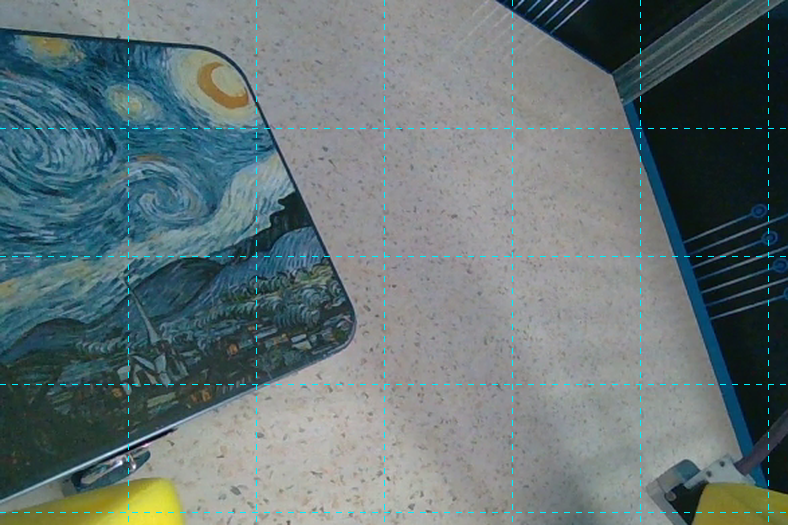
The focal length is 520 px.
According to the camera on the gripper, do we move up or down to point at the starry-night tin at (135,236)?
up
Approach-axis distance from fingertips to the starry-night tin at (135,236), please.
84 millimetres
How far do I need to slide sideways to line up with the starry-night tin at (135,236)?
left by 94 millimetres
